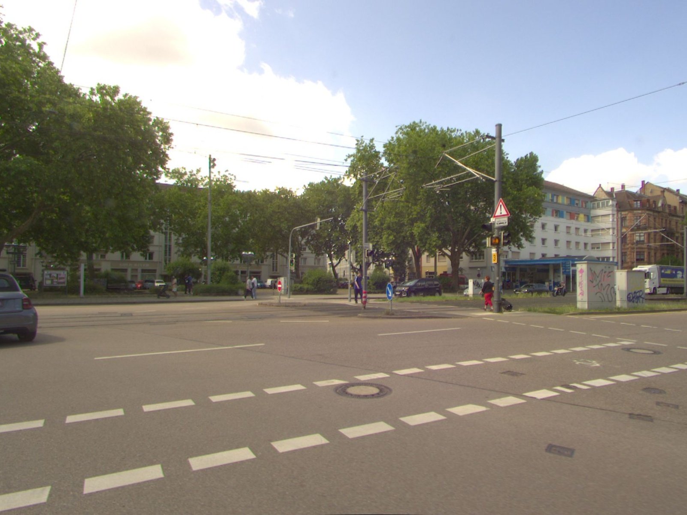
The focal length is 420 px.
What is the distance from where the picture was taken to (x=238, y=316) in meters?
15.1

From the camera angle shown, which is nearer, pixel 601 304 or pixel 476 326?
pixel 476 326

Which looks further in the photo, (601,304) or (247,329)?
(601,304)

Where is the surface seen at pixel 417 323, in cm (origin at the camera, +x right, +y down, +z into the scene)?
(240, 205, 1341)

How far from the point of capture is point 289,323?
13030 millimetres

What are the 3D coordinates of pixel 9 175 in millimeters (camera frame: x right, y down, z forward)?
(-20890, -4939, 28022)

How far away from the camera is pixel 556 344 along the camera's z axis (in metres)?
9.68

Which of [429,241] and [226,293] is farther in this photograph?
[429,241]

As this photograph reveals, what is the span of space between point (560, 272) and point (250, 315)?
65174 mm

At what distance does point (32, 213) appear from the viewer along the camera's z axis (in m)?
41.5

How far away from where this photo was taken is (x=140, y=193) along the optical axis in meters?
32.6

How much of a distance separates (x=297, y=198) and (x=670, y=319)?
57821mm

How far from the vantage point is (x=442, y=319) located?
14.4 meters

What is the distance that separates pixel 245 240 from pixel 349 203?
55.9 ft

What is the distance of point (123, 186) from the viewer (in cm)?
3212

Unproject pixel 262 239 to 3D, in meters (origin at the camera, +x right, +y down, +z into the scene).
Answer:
(-13.12, -2.89, 69.95)

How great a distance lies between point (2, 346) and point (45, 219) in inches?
1602

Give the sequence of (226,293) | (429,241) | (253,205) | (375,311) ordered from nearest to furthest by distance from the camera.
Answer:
(375,311) < (226,293) < (429,241) < (253,205)

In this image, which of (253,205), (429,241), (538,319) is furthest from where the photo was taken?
(253,205)

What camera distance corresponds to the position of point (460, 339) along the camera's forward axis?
10.3m

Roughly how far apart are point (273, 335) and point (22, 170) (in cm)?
2655

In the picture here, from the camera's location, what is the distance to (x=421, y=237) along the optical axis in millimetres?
46350

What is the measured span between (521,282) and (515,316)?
6151cm
